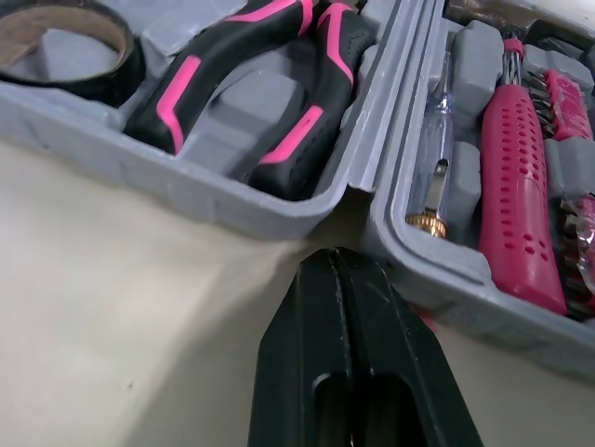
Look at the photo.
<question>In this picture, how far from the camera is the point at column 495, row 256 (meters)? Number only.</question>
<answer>0.095</answer>
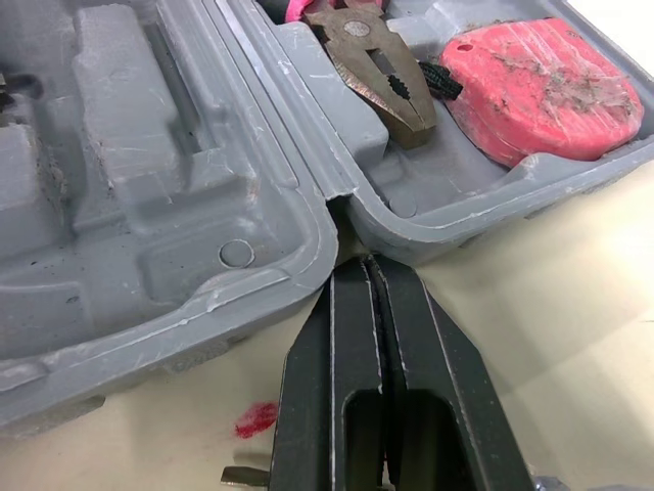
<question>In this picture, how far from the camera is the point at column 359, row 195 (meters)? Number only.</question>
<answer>0.090</answer>
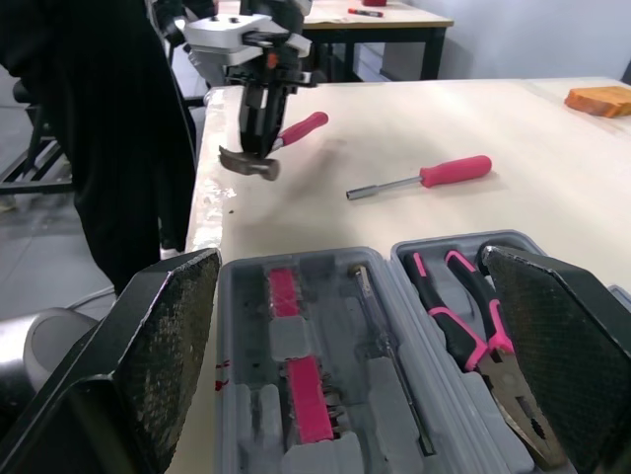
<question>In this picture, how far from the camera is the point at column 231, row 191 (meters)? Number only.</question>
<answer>0.401</answer>
